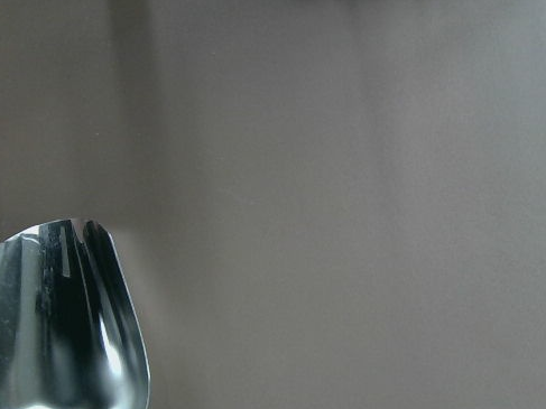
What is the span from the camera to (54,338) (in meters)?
0.30

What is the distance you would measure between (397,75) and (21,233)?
252 millimetres

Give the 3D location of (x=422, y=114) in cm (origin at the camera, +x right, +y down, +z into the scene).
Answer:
(9.6, -5.8, 33.4)

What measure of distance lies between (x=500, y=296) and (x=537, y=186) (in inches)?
2.96

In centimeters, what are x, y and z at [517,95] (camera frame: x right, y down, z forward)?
(15.8, -7.0, 33.5)

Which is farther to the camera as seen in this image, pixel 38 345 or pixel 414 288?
pixel 414 288

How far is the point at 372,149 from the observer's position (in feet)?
1.09

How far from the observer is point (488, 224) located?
333mm

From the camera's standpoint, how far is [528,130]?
1.099ft

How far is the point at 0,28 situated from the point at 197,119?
135mm

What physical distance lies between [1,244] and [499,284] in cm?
30.8

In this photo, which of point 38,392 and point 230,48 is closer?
point 38,392

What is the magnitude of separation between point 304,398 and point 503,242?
0.536 ft

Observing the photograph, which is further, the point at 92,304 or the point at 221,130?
the point at 221,130

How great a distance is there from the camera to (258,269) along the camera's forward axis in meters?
0.33

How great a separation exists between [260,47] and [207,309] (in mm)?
170

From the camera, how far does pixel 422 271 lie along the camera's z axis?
331mm

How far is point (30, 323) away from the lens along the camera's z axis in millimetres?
304

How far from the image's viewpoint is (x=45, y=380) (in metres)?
0.30

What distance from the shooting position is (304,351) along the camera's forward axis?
12.95 inches

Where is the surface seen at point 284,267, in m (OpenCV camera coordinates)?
(0.007, 0.040, 0.330)
